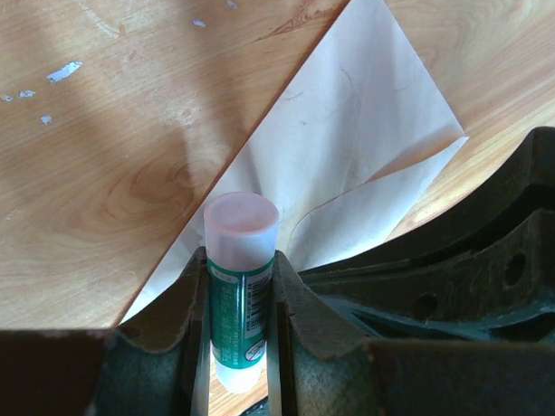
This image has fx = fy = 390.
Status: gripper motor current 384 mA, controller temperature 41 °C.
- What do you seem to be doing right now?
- Gripping and moving a glue stick
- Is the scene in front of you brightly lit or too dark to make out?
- Brightly lit
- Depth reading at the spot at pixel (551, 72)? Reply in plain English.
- The camera is 8.7 inches from the spot at pixel (551, 72).
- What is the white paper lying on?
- A wooden surface
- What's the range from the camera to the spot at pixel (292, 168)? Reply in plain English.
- Close to 6.0 inches.
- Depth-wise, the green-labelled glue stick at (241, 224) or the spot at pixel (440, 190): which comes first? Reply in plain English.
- Closer: the green-labelled glue stick at (241, 224)
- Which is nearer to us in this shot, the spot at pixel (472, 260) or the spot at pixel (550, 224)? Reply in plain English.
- That's the spot at pixel (550, 224).
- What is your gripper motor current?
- My gripper motor current is 384 mA.
